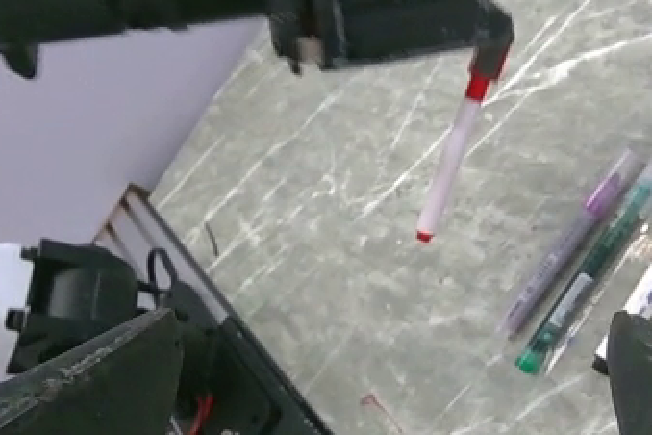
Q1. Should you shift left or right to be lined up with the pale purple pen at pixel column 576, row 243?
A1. right

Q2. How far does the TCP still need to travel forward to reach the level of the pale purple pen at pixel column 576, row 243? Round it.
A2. approximately 17 cm

